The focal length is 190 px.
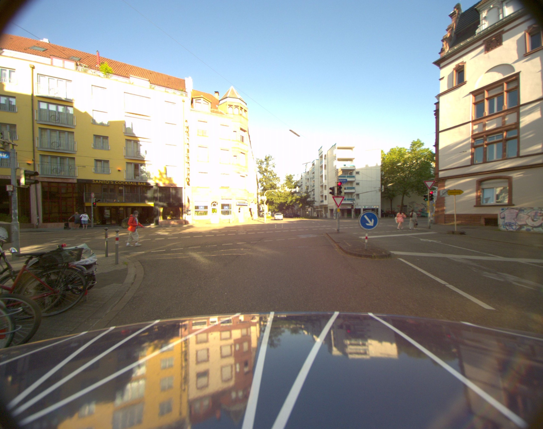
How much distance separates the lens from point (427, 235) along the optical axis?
509 inches

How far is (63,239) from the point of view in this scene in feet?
40.2

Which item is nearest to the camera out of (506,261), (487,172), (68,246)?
(506,261)

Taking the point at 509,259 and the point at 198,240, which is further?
the point at 198,240

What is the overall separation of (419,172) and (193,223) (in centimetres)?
5030

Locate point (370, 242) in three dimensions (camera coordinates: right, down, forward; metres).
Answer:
(4.92, 1.31, 9.59)

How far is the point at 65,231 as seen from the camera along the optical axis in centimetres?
1893

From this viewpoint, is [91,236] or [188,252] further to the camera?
[91,236]

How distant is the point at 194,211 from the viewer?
25928mm

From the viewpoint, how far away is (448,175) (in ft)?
63.1

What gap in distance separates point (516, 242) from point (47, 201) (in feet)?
123

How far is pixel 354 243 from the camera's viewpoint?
864cm

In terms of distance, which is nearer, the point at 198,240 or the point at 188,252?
the point at 188,252

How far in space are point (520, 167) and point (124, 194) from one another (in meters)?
37.7

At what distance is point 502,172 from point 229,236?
22853 millimetres

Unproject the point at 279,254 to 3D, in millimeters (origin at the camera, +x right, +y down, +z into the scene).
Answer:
(270, 1462, 7293)

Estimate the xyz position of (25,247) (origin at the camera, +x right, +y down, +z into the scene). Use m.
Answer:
(-12.29, 1.55, 9.49)

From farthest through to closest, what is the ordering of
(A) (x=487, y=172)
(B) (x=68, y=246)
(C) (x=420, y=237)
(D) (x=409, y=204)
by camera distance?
1. (D) (x=409, y=204)
2. (A) (x=487, y=172)
3. (C) (x=420, y=237)
4. (B) (x=68, y=246)

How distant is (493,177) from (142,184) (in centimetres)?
3547

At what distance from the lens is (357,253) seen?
21.8 feet

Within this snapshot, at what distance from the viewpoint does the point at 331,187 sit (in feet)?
162

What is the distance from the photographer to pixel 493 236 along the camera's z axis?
38.4 ft

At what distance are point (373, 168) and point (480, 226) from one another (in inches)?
1327
